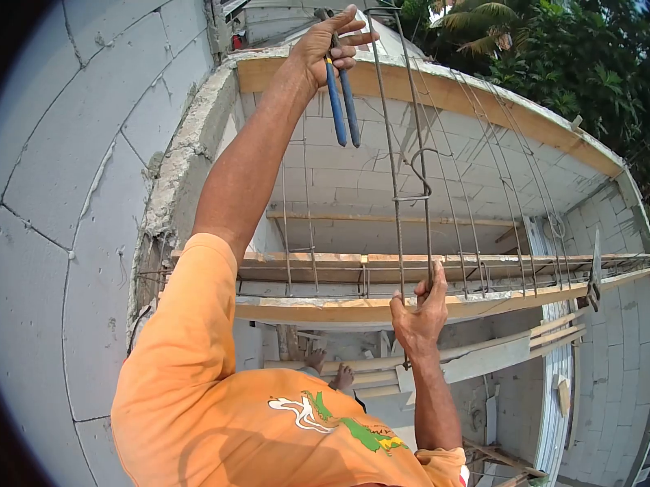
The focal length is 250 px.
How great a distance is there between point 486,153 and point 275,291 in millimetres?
1448

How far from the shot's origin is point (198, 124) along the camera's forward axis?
2.147 feet

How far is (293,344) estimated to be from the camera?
53.63 inches

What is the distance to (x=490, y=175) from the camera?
1.432 meters

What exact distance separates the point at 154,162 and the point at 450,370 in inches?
67.62

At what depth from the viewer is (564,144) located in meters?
0.922

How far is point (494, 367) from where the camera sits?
4.098ft

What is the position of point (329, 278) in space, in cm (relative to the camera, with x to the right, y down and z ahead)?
(1.1, 8.5, 60.7)

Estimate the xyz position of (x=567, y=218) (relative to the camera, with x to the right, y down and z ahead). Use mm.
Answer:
(2499, -271, 1660)

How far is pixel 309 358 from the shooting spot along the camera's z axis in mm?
1348

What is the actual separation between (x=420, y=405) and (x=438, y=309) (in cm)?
17.2

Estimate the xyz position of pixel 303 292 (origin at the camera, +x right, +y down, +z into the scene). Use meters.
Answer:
(-0.053, 0.118, 0.598)

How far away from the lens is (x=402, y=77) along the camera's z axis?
2.742 feet

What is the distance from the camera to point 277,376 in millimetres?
360

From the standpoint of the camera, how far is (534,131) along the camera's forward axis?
36.05 inches

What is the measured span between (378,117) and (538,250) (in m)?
1.894
